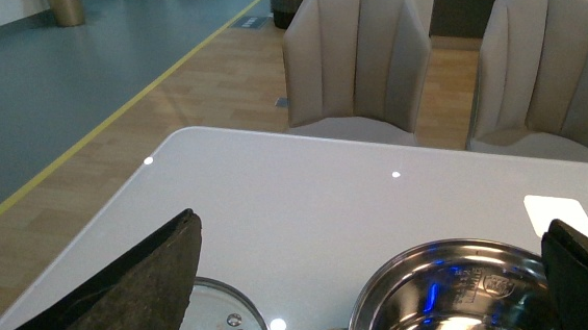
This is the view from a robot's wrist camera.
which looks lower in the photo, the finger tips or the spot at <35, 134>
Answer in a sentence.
The finger tips are lower in the photo.
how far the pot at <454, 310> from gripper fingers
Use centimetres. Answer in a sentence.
The distance separating the pot at <454, 310> from the fingertips is 34.9 cm.
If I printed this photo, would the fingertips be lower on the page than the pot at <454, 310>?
No.
